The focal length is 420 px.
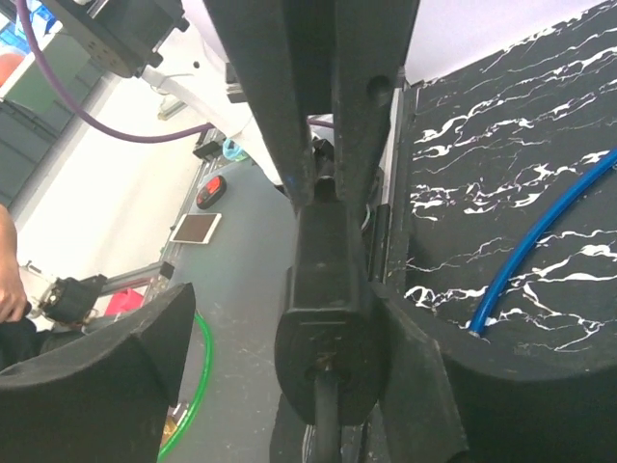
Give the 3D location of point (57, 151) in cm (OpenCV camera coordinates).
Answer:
(-134.8, -42.7, 215.5)

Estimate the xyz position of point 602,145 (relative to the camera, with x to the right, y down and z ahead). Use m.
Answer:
(0.295, -0.087, 0.436)

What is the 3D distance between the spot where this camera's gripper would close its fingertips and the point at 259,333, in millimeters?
471

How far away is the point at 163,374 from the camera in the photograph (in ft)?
0.356

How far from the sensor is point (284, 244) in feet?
2.226

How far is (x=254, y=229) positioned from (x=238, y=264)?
75 millimetres

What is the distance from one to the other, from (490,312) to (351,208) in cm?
31.1

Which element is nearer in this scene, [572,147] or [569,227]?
[569,227]

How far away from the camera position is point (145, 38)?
0.388 metres

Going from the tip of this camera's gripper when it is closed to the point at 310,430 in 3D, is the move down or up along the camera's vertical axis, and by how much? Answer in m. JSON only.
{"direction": "down", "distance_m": 0.200}

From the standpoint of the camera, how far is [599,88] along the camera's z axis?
47.5 centimetres

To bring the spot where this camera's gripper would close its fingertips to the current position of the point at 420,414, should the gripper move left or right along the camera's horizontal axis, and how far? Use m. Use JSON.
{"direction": "right", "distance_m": 0.041}

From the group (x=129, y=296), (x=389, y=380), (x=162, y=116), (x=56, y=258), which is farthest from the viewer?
(x=56, y=258)

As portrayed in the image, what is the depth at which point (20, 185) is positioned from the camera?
199.1 centimetres

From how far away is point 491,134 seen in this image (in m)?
0.533

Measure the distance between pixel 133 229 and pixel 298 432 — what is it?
86.30 inches

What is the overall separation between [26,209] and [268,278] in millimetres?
1914

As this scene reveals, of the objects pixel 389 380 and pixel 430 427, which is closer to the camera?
pixel 430 427

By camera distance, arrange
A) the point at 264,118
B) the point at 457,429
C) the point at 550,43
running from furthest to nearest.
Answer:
the point at 550,43
the point at 264,118
the point at 457,429

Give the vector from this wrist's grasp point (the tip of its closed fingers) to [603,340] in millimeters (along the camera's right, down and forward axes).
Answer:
(250, 67, 194)

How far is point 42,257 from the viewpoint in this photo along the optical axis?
2.023 metres

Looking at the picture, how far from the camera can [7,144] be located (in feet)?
6.462

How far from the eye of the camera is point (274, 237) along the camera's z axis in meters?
0.706

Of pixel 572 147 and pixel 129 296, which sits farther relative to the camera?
pixel 129 296

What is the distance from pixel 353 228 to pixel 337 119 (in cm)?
3.6

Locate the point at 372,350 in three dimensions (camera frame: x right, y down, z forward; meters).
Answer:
(0.017, 0.031, 0.111)

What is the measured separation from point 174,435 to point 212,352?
0.126m
